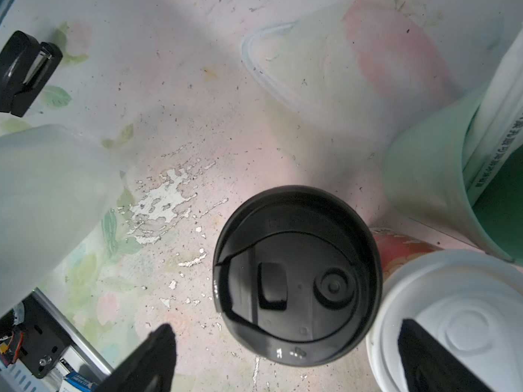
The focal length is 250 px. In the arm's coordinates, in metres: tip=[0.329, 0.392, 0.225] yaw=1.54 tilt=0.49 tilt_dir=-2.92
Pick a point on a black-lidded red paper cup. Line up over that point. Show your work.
Black-lidded red paper cup: pixel (296, 274)
Going straight down, the gripper lands at: (288, 304)
Error right in the image ≈ 0.004 m
Error up in the image ≈ 0.013 m
Image right, in the arm's axes = (cos(yaw), sin(yaw)) = (cos(1.54), sin(1.54)) = (0.031, 1.000)
Image up, in the arm's axes = (-sin(yaw), cos(yaw)) = (-1.000, 0.031)
Move = error right × image right + error up × image up = 0.004 × (0.031, 1.000) + 0.013 × (-1.000, 0.031) = (-0.013, 0.004) m
Goal = tip + move = (0.329, 0.392) + (-0.013, 0.004) = (0.316, 0.396) m
Length of the move = √((-0.013)² + 0.004²) = 0.014 m
Lined up already (within 0.02 m)? 0.014 < 0.02, so yes
